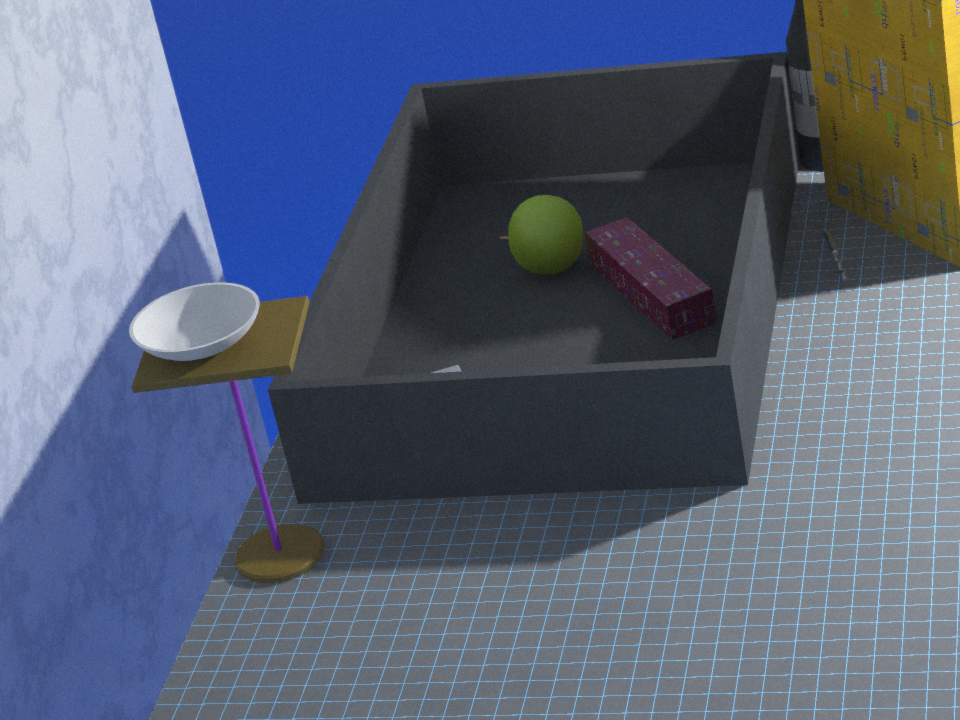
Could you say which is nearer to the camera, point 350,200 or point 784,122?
point 784,122

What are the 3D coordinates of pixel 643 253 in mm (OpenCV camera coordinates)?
(157, -103, 2322)

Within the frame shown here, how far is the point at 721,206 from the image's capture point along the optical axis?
8.058ft

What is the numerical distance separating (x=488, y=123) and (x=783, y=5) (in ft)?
8.297

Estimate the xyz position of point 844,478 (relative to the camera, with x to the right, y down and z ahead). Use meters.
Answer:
(0.304, 0.099, 2.014)

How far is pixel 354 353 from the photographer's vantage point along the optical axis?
2274 millimetres

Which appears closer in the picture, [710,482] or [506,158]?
[710,482]

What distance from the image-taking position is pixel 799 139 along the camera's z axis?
249.0 cm

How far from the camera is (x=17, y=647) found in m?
2.283

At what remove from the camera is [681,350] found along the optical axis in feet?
7.317

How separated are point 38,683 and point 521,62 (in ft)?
9.315

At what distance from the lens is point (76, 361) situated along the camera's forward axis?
2.449 meters

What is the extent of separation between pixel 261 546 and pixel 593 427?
30.4 cm

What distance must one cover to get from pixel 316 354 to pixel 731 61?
0.590 metres

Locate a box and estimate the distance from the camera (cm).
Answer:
[651,278], 227.8 cm

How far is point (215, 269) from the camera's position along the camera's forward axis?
2849 mm

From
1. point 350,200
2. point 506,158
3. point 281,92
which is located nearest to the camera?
point 506,158

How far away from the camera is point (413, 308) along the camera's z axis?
2390mm
